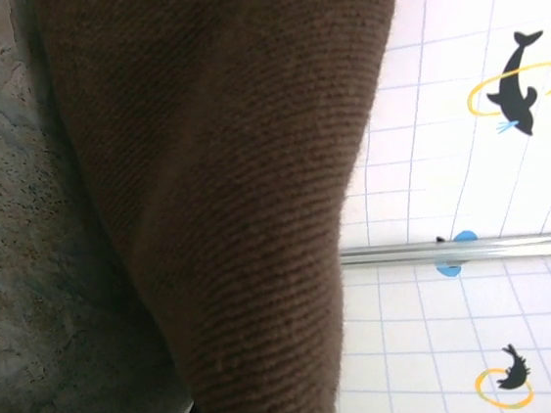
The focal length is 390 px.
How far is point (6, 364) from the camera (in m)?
0.075
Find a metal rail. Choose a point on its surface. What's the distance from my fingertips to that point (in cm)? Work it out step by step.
Where the fingertips would meet: pixel (249, 376), depth ≈ 9.5 cm
Metal rail: pixel (449, 253), depth ≈ 79.8 cm
Ahead = object depth - fingertip depth = 79.8 - 9.5 = 70.3 cm
Right of the fingertips ≈ 43.1 cm
Down from the fingertips ≈ 0.3 cm
Straight-line distance = √(ahead² + right² + down²) = √(70.3² + 43.1² + 0.3²) = 82.5 cm
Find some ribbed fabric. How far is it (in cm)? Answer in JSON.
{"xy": [214, 116], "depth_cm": 6.3}
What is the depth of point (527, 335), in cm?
67.1
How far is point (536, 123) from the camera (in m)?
0.609
